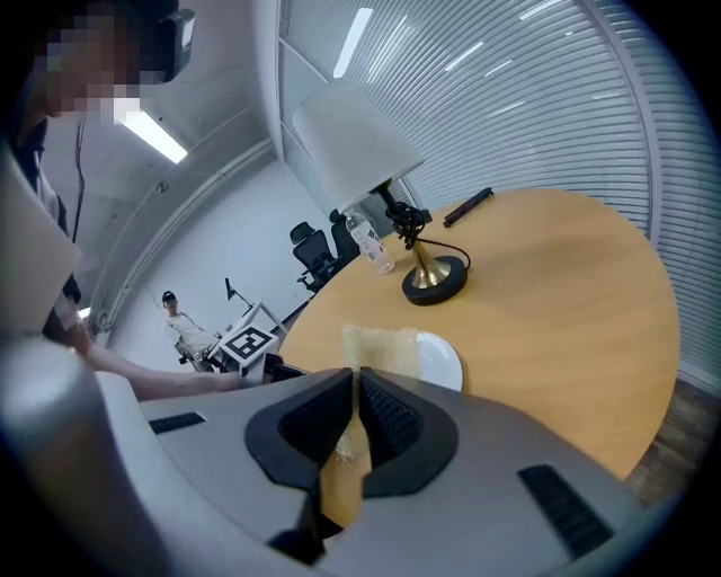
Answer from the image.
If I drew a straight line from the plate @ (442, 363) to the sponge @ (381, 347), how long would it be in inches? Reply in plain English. The Euclidean distance from the plate @ (442, 363) to the sponge @ (381, 347) measures 4.8 inches.
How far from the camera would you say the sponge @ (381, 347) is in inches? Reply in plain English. From where the picture was taken, the sponge @ (381, 347) is about 4.5 inches away.
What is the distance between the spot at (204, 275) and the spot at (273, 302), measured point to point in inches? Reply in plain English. The actual distance between the spot at (204, 275) and the spot at (273, 302) is close to 59.5 inches.
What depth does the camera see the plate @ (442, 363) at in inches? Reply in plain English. The plate @ (442, 363) appears at a camera distance of 7.3 inches.
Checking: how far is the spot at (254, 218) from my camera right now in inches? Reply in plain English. By my estimate, the spot at (254, 218) is 108.8 inches from the camera.
